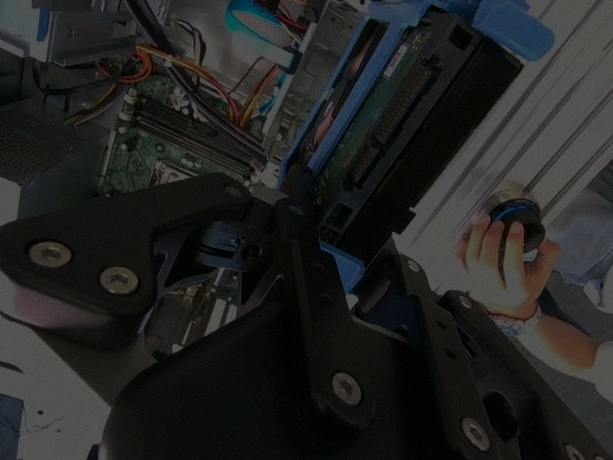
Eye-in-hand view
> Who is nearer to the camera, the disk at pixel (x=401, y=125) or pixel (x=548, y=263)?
The disk at pixel (x=401, y=125) is nearer the lens.
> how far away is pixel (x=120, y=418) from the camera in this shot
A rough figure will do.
About 2 inches from the camera.
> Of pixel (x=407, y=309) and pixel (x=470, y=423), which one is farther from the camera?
Pixel (x=407, y=309), I'd say.
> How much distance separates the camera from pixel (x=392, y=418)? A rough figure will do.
Maybe 3 inches.
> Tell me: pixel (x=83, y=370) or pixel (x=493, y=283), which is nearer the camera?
Closer: pixel (x=83, y=370)
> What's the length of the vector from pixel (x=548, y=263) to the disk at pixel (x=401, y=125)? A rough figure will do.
That's roughly 17 inches.
